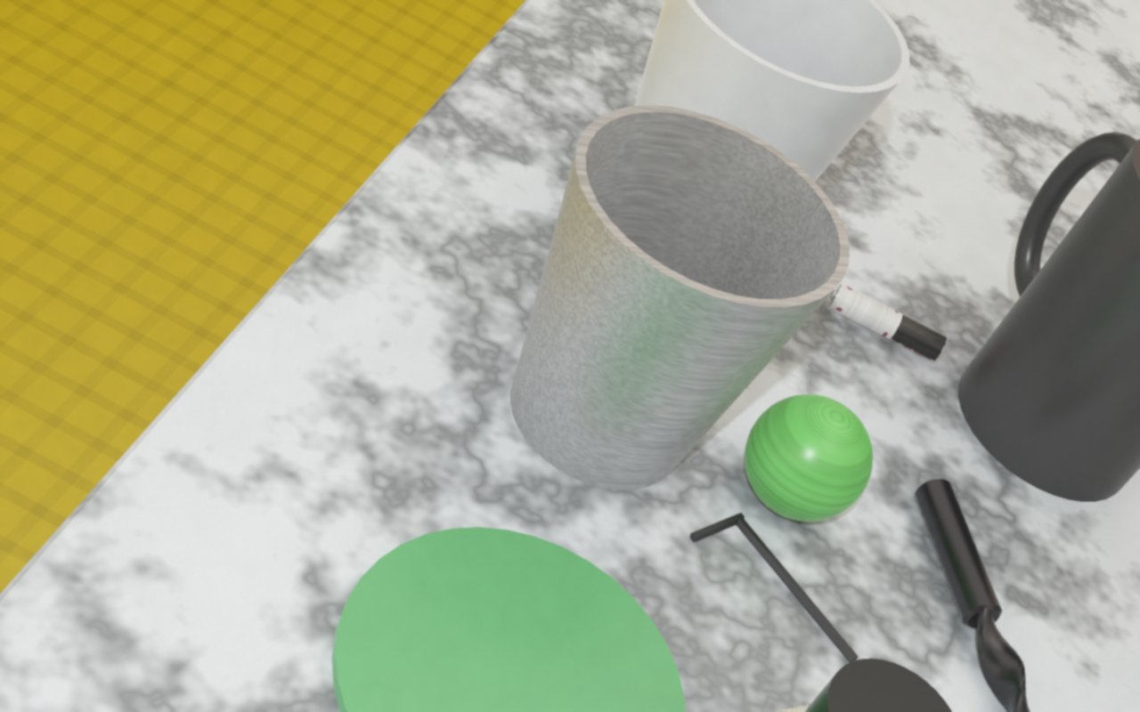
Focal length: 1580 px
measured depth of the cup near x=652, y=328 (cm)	42
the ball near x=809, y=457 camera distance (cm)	47
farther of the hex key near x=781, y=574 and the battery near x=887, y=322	battery
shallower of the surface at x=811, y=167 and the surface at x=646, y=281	surface at x=646, y=281
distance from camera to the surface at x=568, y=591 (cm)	44
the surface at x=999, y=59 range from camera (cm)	79
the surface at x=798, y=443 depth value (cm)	47
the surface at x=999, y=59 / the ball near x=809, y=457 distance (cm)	39
